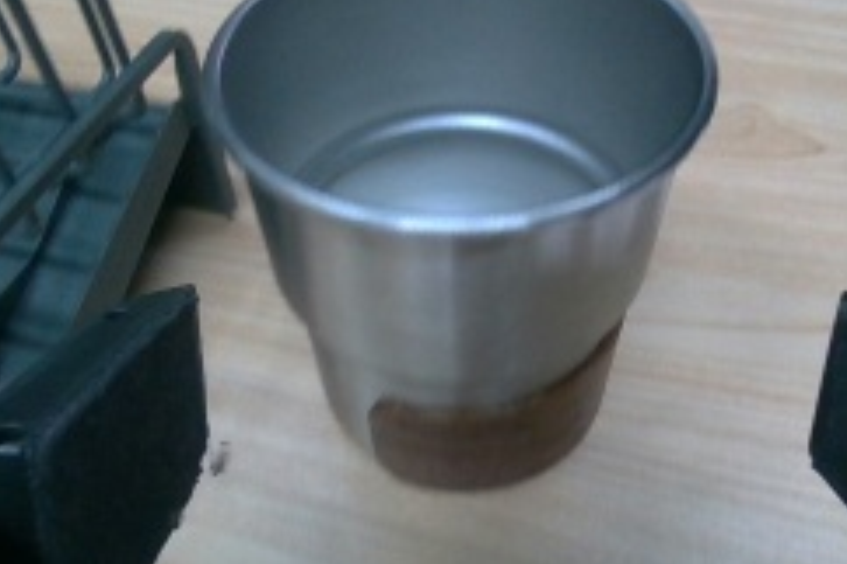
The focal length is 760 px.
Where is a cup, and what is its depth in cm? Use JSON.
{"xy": [463, 75], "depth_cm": 15.3}
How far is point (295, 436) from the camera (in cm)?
17.0
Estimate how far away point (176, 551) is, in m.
0.154
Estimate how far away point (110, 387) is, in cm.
6.9
